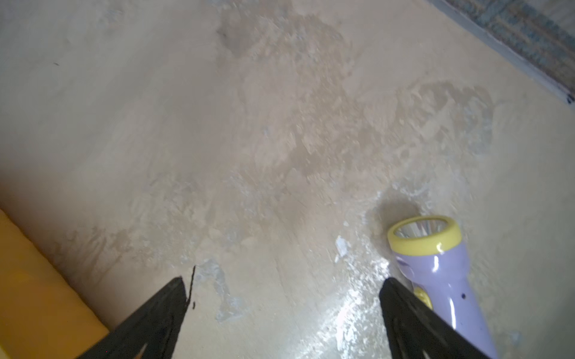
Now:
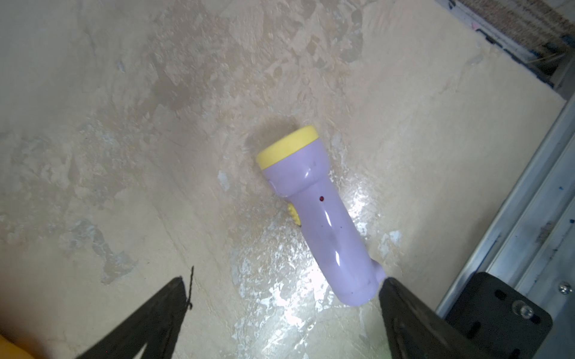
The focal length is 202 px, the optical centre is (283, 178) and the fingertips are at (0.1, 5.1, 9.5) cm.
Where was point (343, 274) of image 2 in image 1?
out of view
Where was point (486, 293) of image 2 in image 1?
out of view
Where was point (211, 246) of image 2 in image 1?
[321, 306]
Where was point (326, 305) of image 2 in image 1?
out of view
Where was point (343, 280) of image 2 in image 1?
out of view
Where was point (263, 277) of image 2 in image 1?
[367, 349]
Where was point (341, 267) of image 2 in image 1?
out of view
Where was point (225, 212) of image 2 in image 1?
[338, 275]
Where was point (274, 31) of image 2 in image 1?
[405, 119]
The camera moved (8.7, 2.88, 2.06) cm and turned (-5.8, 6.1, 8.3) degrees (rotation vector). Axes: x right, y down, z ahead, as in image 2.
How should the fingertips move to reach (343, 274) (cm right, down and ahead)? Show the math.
In image 1: out of view, so can't triangulate
Depth by eye ~ 13.6 cm
Right of the camera ~ 4.0 cm
Down from the camera ~ 6.0 cm
From the fingertips = (right, down, depth) - fingertips = (4.0, 6.0, 13.6) - (0.1, 5.1, 9.5) = (3.9, 0.9, 4.1) cm
If I closed now, would that point be between the fingertips? no
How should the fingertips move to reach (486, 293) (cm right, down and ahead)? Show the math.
In image 1: out of view, so can't triangulate
Depth by eye ~ 16.3 cm
Right of the camera ~ 16.4 cm
Down from the camera ~ 8.7 cm
From the fingertips = (right, down, depth) - fingertips = (16.4, 8.7, 16.3) - (0.1, 5.1, 9.5) = (16.3, 3.6, 6.8) cm
If I closed now, would that point be between the fingertips? no
